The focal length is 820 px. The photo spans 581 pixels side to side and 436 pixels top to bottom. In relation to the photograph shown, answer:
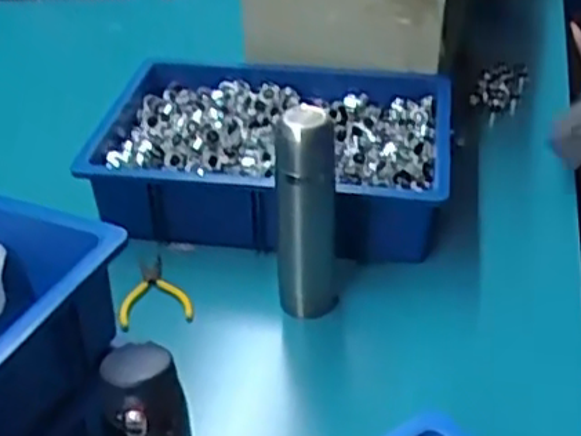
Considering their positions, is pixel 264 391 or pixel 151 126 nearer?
pixel 264 391

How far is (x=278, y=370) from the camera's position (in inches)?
36.47

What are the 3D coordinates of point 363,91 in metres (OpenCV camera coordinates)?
(0.098, -0.169, 1.098)

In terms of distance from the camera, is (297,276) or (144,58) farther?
(144,58)

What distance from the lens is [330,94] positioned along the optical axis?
1.12 m

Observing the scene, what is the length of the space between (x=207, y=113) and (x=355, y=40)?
0.25 metres

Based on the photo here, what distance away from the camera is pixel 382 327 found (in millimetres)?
977

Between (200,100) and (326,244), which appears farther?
(200,100)

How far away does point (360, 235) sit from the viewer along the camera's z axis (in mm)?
924

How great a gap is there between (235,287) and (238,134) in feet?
0.64

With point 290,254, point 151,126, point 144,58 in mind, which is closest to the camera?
point 290,254

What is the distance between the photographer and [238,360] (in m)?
0.90

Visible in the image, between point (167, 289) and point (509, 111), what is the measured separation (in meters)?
0.61

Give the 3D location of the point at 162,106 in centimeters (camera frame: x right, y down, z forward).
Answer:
(-17.0, -14.7, 108.9)

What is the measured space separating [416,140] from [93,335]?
502 mm

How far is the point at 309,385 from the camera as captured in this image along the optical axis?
940 mm

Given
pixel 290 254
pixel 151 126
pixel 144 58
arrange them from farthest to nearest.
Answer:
pixel 144 58, pixel 151 126, pixel 290 254

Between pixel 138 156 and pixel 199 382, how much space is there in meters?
0.28

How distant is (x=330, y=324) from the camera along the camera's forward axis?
95.7 centimetres

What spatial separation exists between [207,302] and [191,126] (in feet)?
0.78

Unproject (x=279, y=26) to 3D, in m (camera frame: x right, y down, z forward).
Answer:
(-0.017, -0.293, 1.255)

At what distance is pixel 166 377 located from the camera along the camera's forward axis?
569 mm

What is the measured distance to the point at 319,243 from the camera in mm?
872
